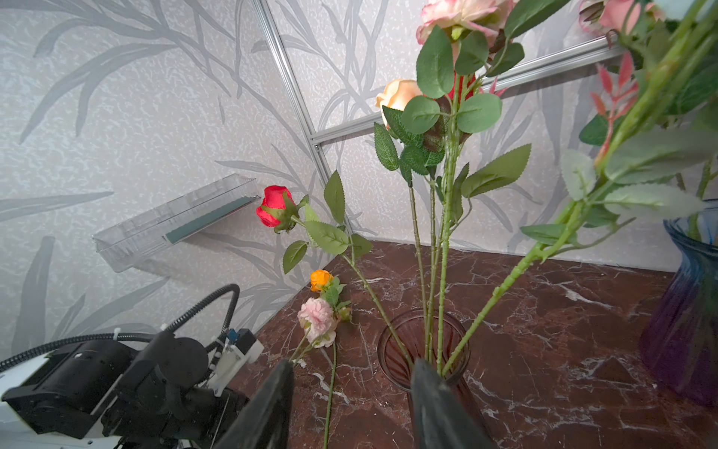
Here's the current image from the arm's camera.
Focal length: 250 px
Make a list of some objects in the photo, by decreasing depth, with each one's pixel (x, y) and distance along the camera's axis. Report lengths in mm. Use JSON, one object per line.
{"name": "orange flower", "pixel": [319, 278], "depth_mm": 764}
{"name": "clear plastic wall shelf", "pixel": [125, 244], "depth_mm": 594}
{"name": "pink flower", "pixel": [316, 316], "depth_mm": 548}
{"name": "red rose", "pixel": [273, 198], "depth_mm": 365}
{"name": "dark red glass vase", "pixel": [409, 326], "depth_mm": 313}
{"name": "peach rose", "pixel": [396, 95], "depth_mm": 274}

